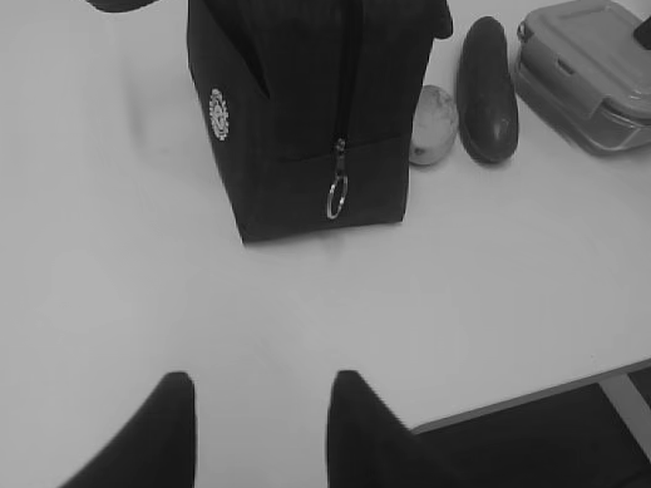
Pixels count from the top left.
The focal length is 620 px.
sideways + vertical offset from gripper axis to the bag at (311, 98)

The move is 2.8 cm to the right and 3.5 cm up.

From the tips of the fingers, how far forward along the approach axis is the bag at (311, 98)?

The bag at (311, 98) is 23.6 cm ahead.

